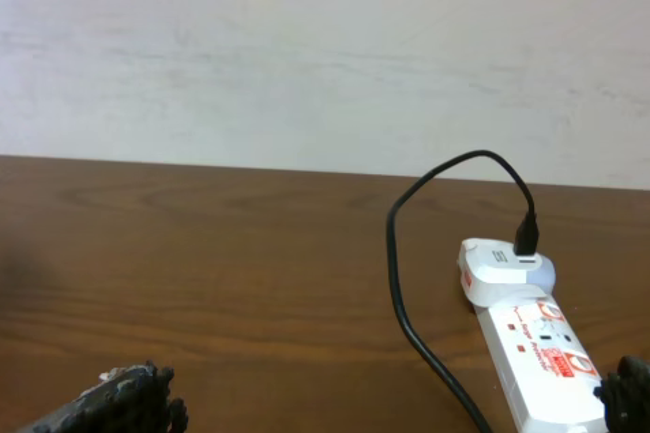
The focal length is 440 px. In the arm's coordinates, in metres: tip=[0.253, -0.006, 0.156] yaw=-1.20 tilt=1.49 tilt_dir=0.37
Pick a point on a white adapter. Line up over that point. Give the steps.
White adapter: pixel (547, 369)
Where the gripper would land: below the picture
Offset right in the picture ≈ 0.120 m
Offset up in the picture ≈ 0.152 m
Picture right, in the arm's axes = (cos(yaw), sin(yaw)) = (cos(-1.20), sin(-1.20)) = (0.362, -0.932)
Picture up, in the arm's axes = (-sin(yaw), cos(yaw)) = (0.932, 0.362)
Move = offset right × picture right + offset up × picture up = 0.120 × (0.362, -0.932) + 0.152 × (0.932, 0.362) = (0.185, -0.057) m
Goal = tip + move = (0.253, -0.006) + (0.185, -0.057) = (0.438, -0.063) m
Distance to move = √(0.185² + (-0.057)²) = 0.194 m
Lined up already (within 0.02 m)? 0.194 ≥ 0.02, so no
